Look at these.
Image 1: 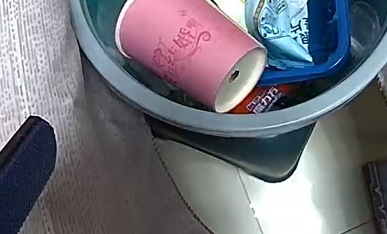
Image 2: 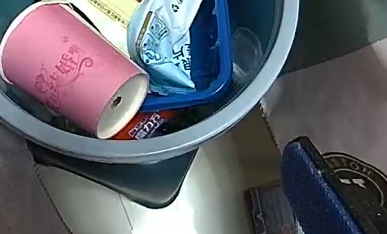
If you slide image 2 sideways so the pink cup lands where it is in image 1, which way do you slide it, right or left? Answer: right
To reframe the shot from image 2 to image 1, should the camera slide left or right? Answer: left
